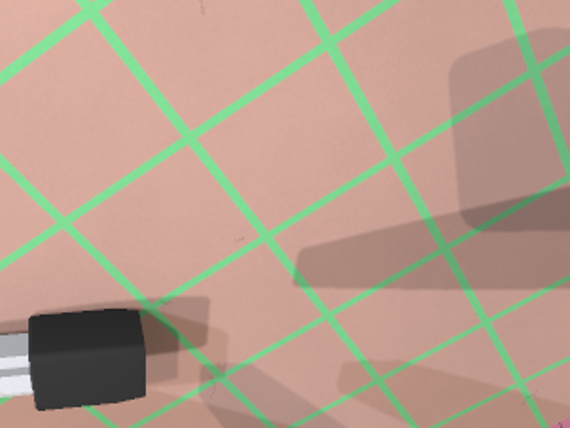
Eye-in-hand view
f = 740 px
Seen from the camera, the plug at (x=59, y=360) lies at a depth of 5.5 inches.
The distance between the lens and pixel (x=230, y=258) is 6.1 inches.
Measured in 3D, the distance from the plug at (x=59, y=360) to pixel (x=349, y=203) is 2.6 inches.
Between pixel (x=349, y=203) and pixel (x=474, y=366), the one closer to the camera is pixel (x=349, y=203).
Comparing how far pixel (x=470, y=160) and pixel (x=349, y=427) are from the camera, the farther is pixel (x=349, y=427).
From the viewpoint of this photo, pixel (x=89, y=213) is 5.5 inches away.
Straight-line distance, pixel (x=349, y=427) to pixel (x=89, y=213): 3.9 inches.
